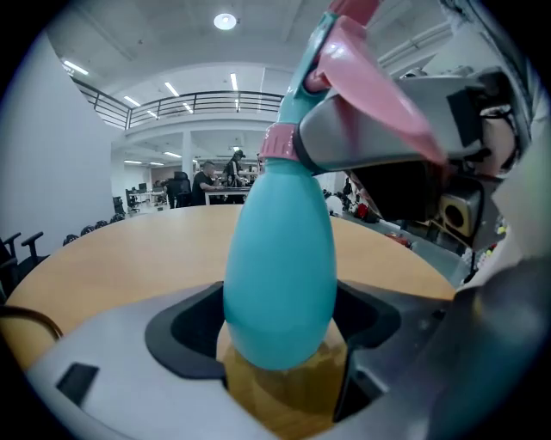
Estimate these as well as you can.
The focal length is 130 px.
> distance from camera to point (273, 283)? Measure in centimeters.
6.5
> Is a spray bottle in the frame?
yes
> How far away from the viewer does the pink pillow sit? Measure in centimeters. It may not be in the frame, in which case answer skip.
skip
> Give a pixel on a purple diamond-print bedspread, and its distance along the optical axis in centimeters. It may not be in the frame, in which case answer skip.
skip
> Is the separation between point (301, 229) and the camera under 3.2 cm?
no
